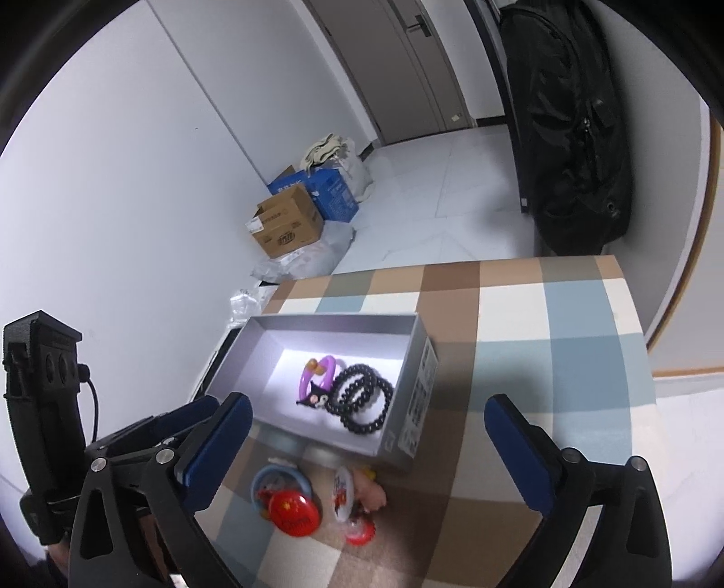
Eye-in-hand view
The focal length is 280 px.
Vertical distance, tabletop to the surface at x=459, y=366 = 0.0 cm
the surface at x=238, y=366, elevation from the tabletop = 4.6 cm
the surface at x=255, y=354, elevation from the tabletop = 3.4 cm
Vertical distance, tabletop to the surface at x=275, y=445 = 0.0 cm
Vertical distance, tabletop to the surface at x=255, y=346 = 3.9 cm
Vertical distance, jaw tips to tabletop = 8.5 cm
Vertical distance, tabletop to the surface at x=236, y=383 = 3.9 cm
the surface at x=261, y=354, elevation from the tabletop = 2.8 cm
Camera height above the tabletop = 19.4 cm
